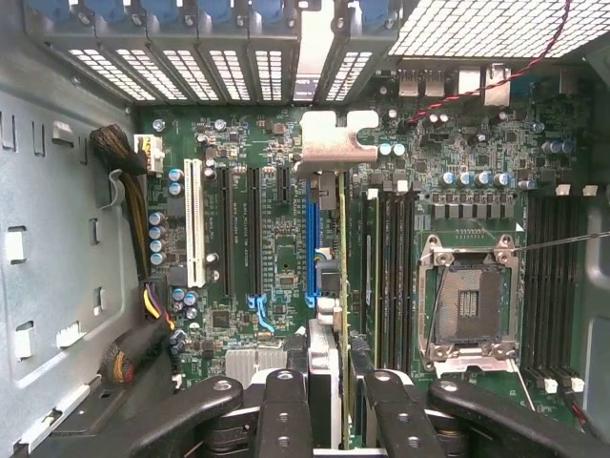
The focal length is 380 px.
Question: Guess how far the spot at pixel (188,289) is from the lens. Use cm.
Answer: 26.5 centimeters

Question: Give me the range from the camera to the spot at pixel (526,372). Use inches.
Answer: 11.1 inches

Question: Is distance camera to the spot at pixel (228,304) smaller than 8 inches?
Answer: no

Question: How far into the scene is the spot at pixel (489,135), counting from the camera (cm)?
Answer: 27.0 centimeters

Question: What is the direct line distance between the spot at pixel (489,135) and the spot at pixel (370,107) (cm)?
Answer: 9.0 centimeters

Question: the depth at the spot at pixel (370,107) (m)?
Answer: 0.263 meters

